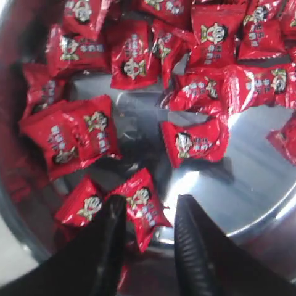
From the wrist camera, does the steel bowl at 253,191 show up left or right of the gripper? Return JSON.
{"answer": "right"}
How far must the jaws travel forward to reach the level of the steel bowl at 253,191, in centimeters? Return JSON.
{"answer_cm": 7.6}
